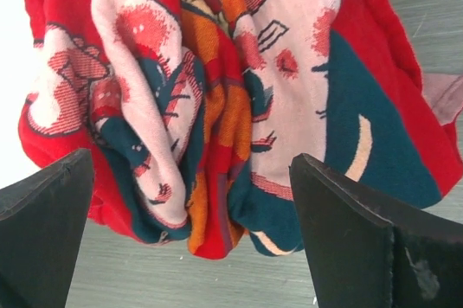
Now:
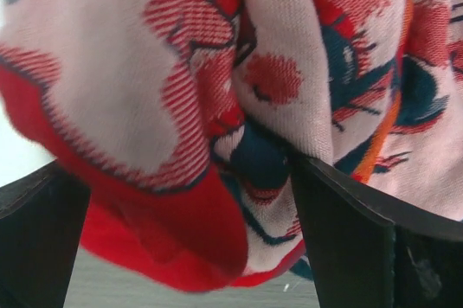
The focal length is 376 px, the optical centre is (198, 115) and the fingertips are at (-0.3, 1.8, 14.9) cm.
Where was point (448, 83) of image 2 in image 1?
[270, 78]
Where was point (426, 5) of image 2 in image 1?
[240, 34]
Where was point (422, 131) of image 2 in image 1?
[269, 113]
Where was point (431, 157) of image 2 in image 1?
[286, 132]
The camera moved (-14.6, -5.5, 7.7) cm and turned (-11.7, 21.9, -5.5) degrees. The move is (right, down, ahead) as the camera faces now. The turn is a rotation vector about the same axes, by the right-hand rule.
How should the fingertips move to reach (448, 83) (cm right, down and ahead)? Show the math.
Match in image 1: (270, 78)
Lens distortion: small
Corrected for the turn = (270, 78) rotated by (11.7, -21.9, 5.5) degrees = (131, -3)
Shift in x = 131 - 448 = -317 px
Pixels from centre = 131 - 198 = -67 px
Depth = (focal length * move right - pixels from centre * move ahead) / shift = (376 * (-14.6) - (-67) * 7.7) / (-317) = (-5489.6 - (-515.9)) / (-317) = -4973.7 / (-317) = 15.7 cm
Right of the camera: about 10.6 cm
Down from the camera: about -1.4 cm
Offset = (right, down, depth) - fingertips = (10.6, -1.4, 15.7) - (-0.3, 1.8, 14.9) = (10.9, -3.2, 0.8) cm
If I closed now, would that point be between the fingertips? no
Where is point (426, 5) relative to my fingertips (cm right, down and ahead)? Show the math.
Match in image 1: (240, 34)
Lens distortion: small
Corrected for the turn = (240, 34) rotated by (11.7, -21.9, 5.5) degrees = (104, -58)
Shift in x = 104 - 426 = -322 px
Pixels from centre = 104 - 198 = -94 px
Depth = (focal length * move right - pixels from centre * move ahead) / shift = (376 * (-14.6) - (-94) * 7.7) / (-322) = (-5489.6 - (-723.8)) / (-322) = -4765.8 / (-322) = 14.8 cm
Right of the camera = (x - centre x) * depth / focal length = (426 - 198) * 14.8 / 376 = 9.0 cm
Down from the camera = (y - centre y) * depth / focal length = (5 - 115) * 14.8 / 376 = -4.3 cm
Offset = (right, down, depth) - fingertips = (9.0, -4.3, 14.8) - (-0.3, 1.8, 14.9) = (9.3, -6.1, -0.1) cm
If I closed now, would that point be between the fingertips? no
